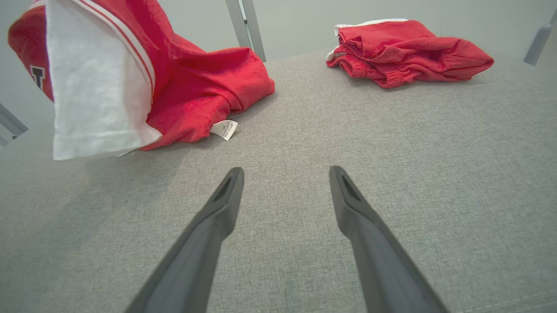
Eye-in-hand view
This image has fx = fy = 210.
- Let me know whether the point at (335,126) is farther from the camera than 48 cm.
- no
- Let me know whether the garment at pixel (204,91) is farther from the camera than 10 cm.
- yes
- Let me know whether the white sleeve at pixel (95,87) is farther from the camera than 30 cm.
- no
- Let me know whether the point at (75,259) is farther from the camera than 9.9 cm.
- yes
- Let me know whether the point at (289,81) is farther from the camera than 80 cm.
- no
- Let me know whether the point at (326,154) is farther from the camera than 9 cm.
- yes
